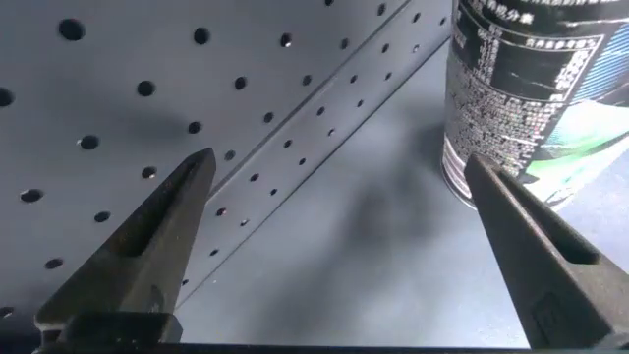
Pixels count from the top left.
Prompt: Estimate the distance between the camera and the point at 309,143. Answer in a sentence.
Response: The estimated depth of the point at 309,143 from the camera is 18.1 cm.

Prompt: I'd like the distance from the camera to the point at 275,169. Answer in a sentence.
Response: From the viewpoint of this photo, the point at 275,169 is 17.6 cm away.

Prompt: How far is the point at 358,278 from me, looking through this camera? Tell me briefly.
Response: The depth of the point at 358,278 is 17.5 cm.

Prompt: I'm trying to figure out if the point at 126,163 or the point at 255,149 is closer to the camera. Which? Answer in a sentence.
Response: Between the point at 126,163 and the point at 255,149, the lens is nearest to the point at 126,163.

